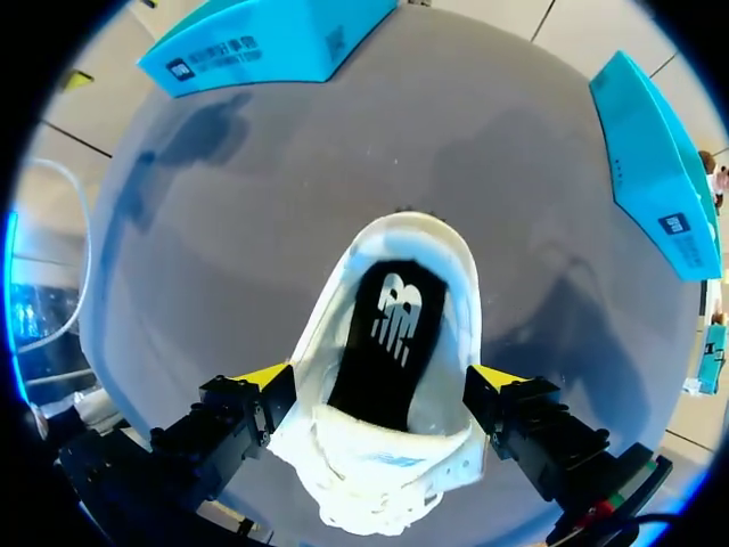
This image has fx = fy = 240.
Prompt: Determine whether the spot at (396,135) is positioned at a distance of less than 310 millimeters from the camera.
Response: yes

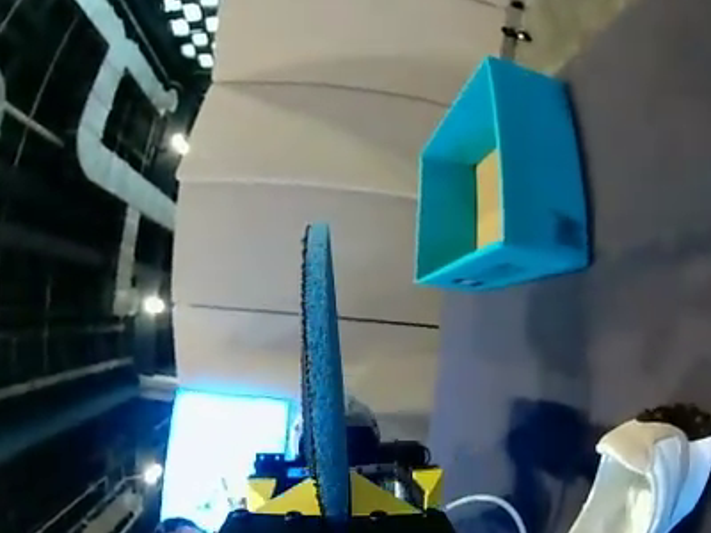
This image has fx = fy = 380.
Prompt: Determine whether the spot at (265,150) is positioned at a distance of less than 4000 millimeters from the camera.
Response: yes

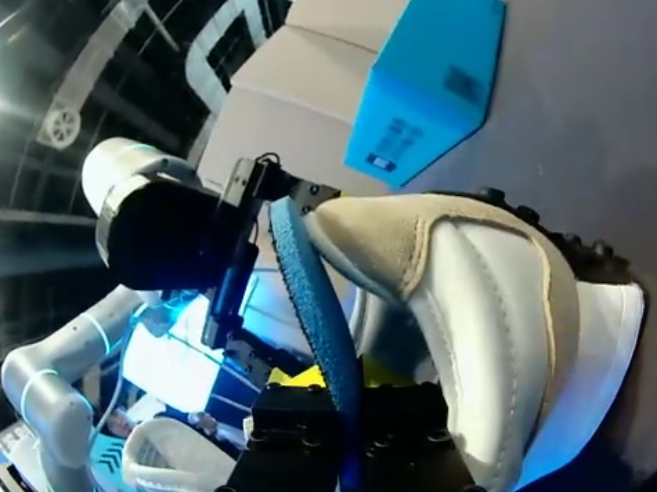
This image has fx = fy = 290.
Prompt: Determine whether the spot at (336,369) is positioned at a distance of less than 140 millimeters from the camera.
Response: yes

